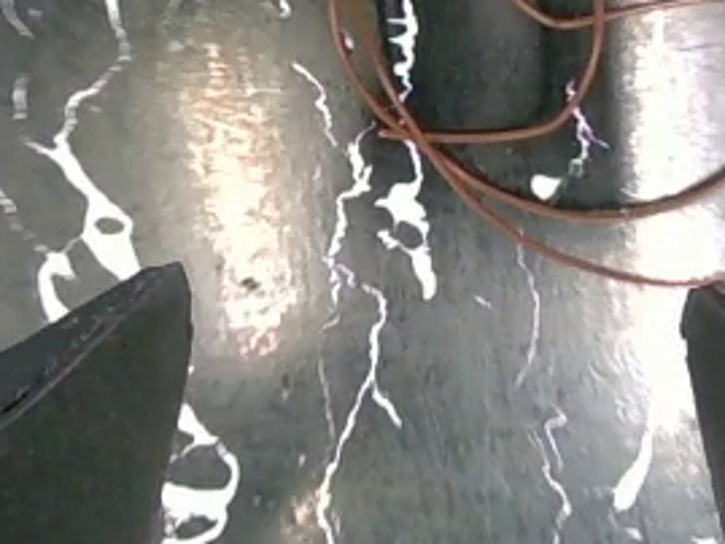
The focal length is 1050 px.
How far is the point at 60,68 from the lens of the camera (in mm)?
231

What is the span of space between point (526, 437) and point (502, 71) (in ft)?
0.279

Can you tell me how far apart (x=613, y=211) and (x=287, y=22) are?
0.082m

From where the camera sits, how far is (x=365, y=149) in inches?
9.02

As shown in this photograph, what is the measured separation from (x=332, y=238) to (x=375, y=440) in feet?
0.162

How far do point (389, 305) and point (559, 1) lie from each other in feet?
0.253

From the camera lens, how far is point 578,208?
0.227m

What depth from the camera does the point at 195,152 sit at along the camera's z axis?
0.234 m

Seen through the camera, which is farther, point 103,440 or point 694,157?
point 694,157

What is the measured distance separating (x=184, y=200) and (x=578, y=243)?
8.8cm

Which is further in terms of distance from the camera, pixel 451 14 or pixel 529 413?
pixel 529 413

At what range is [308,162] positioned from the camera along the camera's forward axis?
0.232 meters

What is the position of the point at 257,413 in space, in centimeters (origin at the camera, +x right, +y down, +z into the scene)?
(-2.4, 3.2, 25.1)

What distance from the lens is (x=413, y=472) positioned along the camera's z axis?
251 mm

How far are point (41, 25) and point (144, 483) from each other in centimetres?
13.1

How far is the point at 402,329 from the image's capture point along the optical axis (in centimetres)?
24.1

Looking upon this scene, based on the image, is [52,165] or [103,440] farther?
[52,165]

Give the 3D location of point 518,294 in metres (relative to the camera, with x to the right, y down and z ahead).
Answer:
(0.035, 0.005, 0.235)

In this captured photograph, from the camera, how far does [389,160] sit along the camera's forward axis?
229 mm

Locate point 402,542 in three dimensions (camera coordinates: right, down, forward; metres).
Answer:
(0.010, 0.064, 0.257)

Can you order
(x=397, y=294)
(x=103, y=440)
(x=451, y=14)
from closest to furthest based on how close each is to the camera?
(x=103, y=440)
(x=451, y=14)
(x=397, y=294)

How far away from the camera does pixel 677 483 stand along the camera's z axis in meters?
0.245

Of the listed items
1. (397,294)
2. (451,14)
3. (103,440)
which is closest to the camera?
(103,440)
